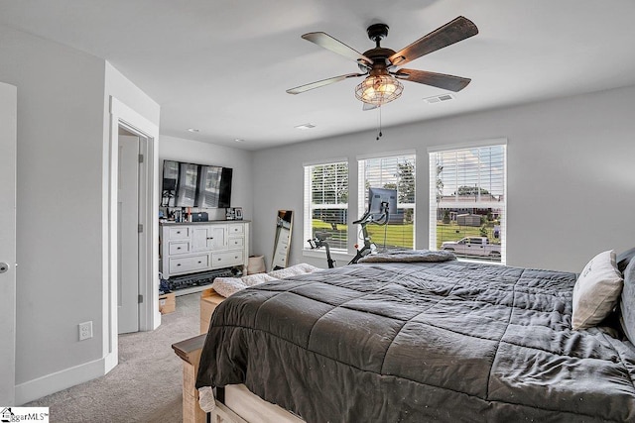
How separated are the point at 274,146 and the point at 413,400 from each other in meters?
5.38

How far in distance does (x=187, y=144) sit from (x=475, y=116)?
175 inches

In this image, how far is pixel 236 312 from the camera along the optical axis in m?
1.53

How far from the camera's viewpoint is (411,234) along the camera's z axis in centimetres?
438

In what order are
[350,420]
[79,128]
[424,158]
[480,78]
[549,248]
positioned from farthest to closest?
[424,158]
[549,248]
[480,78]
[79,128]
[350,420]

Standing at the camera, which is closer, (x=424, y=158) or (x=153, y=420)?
(x=153, y=420)

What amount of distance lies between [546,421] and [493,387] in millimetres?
124

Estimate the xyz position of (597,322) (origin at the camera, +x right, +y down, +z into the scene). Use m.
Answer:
(1.09, 0.43, 1.23)

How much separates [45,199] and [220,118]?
2296 millimetres

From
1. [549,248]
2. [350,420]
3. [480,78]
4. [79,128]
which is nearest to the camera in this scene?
[350,420]

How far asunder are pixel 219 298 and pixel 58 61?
7.04ft

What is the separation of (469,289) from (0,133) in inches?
114

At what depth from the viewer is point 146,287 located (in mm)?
3396

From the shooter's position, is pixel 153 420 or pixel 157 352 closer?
pixel 153 420

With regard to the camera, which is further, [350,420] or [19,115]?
[19,115]

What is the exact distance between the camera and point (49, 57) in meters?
2.22

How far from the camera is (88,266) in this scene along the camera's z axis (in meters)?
2.42

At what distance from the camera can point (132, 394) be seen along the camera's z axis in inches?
87.1

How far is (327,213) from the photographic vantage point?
5.37m

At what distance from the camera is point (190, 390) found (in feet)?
5.34

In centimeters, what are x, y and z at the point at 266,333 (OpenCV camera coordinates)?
(-23, 54, 138)

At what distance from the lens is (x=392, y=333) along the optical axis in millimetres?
1137

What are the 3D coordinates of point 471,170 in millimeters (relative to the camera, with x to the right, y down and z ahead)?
(1919, -506, 3906)
